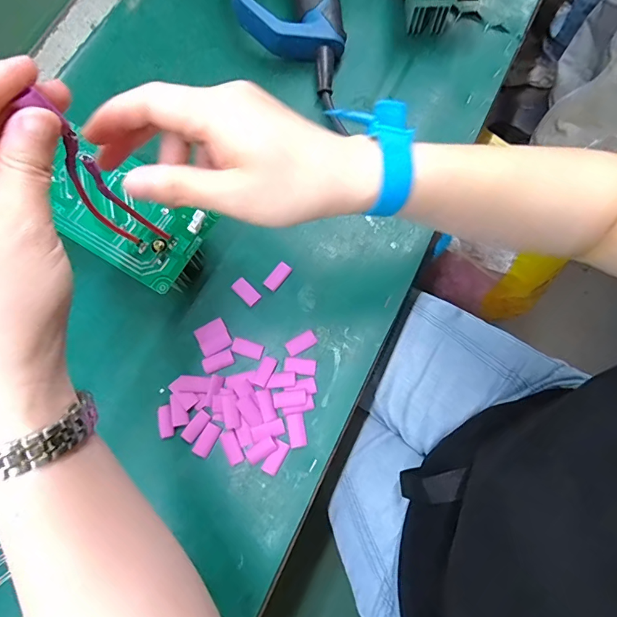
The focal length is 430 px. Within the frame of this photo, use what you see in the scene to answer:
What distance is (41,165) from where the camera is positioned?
18.1 cm

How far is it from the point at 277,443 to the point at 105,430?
0.131 metres

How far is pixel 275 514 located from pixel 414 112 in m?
0.373

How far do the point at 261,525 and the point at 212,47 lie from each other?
0.447m

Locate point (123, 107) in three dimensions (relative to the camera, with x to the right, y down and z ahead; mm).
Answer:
(-92, -100, 213)

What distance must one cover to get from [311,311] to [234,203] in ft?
0.504

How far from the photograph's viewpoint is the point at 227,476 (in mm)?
324

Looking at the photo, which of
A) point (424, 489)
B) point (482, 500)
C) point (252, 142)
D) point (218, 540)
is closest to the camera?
point (252, 142)

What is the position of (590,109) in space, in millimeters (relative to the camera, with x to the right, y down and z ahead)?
(462, -327, 702)

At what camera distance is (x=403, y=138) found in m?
0.240

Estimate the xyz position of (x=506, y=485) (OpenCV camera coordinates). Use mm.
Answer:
(124, 111, 268)

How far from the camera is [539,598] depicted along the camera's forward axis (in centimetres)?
20.2

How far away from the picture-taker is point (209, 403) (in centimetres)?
33.1

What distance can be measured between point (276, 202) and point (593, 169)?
0.697 feet

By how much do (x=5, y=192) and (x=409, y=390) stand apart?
1.400 ft

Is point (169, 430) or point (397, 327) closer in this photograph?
point (169, 430)

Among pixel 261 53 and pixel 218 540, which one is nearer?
pixel 218 540

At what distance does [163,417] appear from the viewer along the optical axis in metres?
0.333

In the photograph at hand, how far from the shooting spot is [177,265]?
31.5 cm

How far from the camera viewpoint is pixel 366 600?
1.503 feet

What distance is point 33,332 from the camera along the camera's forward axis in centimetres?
17.1

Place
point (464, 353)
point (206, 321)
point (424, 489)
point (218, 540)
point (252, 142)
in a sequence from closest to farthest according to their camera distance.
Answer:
1. point (252, 142)
2. point (218, 540)
3. point (206, 321)
4. point (424, 489)
5. point (464, 353)
